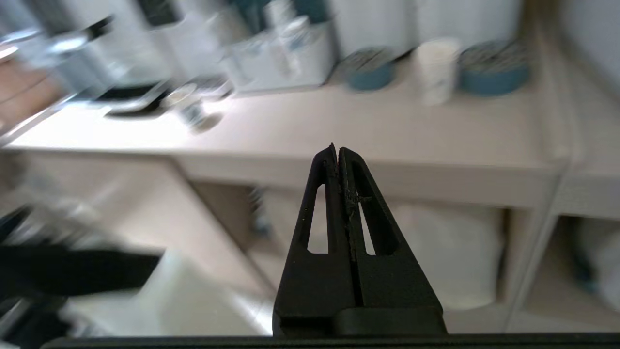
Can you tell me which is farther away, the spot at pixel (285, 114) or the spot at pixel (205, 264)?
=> the spot at pixel (205, 264)
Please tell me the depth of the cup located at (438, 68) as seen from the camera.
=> roughly 56.2cm
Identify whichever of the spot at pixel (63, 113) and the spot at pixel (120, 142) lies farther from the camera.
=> the spot at pixel (63, 113)
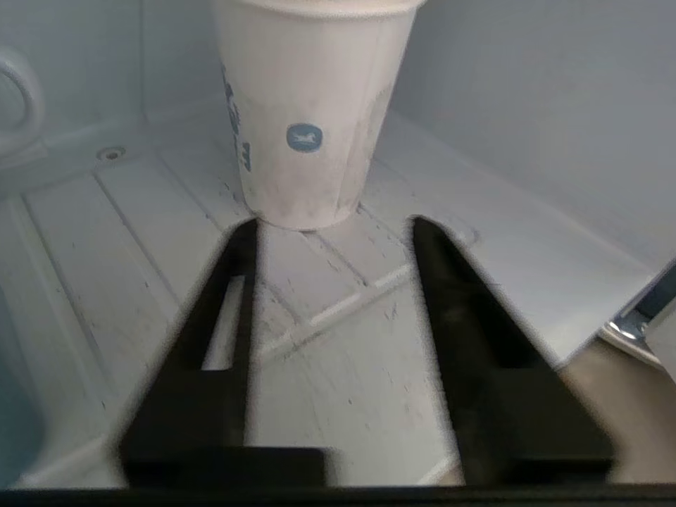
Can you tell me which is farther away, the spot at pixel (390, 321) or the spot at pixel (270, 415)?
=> the spot at pixel (390, 321)
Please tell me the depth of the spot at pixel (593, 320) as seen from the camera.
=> roughly 18.4cm
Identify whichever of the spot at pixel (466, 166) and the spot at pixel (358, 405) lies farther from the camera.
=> the spot at pixel (466, 166)
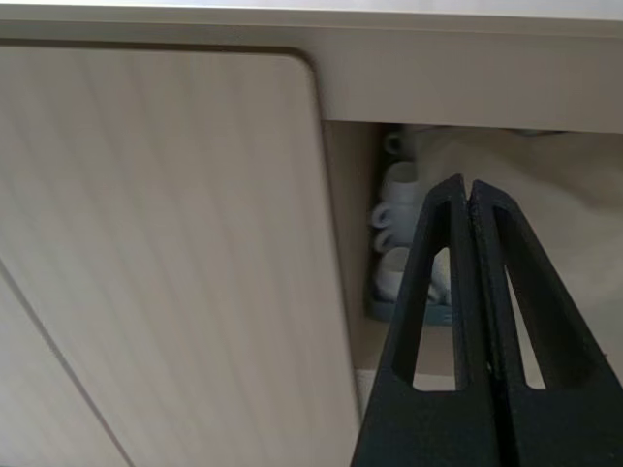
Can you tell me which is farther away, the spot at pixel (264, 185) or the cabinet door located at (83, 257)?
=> the cabinet door located at (83, 257)
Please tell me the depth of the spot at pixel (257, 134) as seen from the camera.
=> roughly 58.9cm
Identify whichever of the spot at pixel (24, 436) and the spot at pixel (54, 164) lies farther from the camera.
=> the spot at pixel (24, 436)
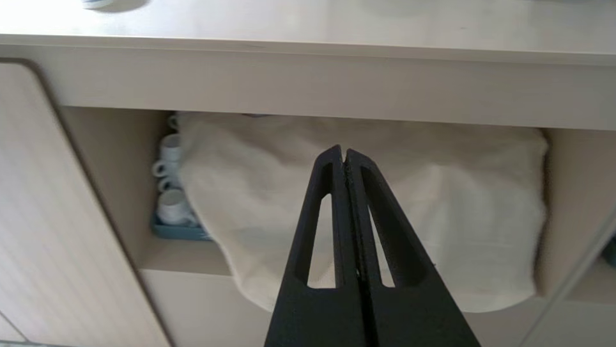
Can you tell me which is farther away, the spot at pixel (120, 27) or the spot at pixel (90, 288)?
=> the spot at pixel (90, 288)
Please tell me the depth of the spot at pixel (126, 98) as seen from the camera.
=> roughly 56.1cm
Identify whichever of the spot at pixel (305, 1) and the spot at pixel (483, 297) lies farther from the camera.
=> the spot at pixel (483, 297)
